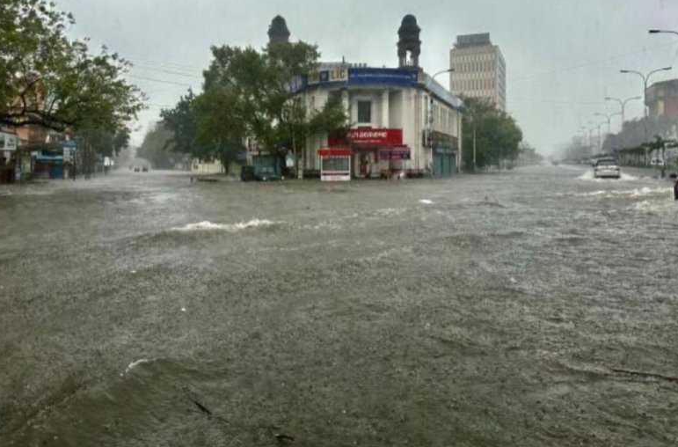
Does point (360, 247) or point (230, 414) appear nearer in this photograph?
point (230, 414)

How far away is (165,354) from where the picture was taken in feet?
18.5

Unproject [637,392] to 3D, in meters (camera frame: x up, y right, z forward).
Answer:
(-1.30, 2.30, 4.76)

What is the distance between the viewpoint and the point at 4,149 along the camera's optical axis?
3521 cm

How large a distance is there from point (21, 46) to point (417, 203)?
63.6 feet

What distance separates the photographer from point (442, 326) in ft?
21.7

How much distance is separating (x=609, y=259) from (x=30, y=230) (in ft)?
43.8

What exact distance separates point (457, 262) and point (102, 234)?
8.71 meters

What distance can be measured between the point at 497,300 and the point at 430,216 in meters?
11.1

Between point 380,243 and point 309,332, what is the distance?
22.0ft

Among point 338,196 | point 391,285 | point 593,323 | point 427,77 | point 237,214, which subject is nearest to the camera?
point 593,323

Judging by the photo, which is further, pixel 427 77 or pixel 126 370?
pixel 427 77

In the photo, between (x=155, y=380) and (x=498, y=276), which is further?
(x=498, y=276)

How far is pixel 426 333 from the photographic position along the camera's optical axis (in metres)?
6.35

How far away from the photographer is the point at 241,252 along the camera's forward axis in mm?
11710

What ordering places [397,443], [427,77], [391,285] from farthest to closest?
[427,77] → [391,285] → [397,443]

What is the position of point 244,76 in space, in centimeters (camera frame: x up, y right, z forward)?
(1267, -822, 5295)

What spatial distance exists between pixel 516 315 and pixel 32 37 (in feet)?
97.8

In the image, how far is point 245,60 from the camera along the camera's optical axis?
5208cm

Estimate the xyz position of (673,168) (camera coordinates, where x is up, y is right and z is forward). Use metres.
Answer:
(5.34, 32.45, 59.92)

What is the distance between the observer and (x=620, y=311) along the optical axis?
7169mm

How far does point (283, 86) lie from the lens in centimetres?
5493

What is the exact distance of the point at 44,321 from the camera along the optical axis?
677 centimetres
